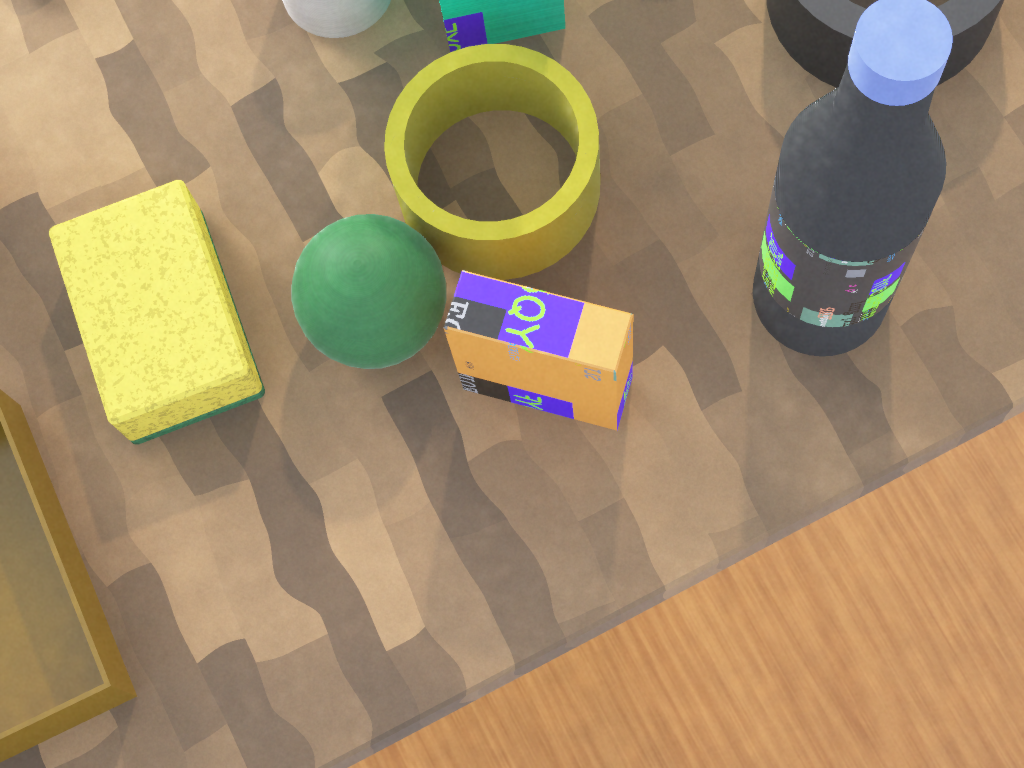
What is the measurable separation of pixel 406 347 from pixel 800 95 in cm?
22.3

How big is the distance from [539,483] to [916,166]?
228 mm

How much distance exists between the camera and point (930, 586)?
1.617 metres

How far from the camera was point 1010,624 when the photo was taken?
1.601 metres

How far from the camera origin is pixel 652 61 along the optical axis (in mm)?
777

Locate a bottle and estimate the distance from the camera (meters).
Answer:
(855, 186), 0.578 meters

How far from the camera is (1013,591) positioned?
1610 mm

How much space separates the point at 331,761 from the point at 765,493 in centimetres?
21.6

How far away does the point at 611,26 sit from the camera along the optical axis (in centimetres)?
78.4

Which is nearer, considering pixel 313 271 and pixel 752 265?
pixel 313 271

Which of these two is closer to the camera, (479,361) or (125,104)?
(479,361)

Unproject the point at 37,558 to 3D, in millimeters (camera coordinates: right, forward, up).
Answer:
(-207, 723, -76)

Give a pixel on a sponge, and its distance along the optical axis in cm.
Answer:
(155, 313), 71.6 cm

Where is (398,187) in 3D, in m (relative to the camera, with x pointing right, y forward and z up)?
(-0.049, 0.714, 0.084)

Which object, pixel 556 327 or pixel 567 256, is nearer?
pixel 556 327

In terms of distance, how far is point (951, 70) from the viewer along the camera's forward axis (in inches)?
29.74

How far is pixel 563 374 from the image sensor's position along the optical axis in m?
0.667

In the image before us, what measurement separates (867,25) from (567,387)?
0.715 feet

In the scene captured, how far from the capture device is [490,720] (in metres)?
1.607
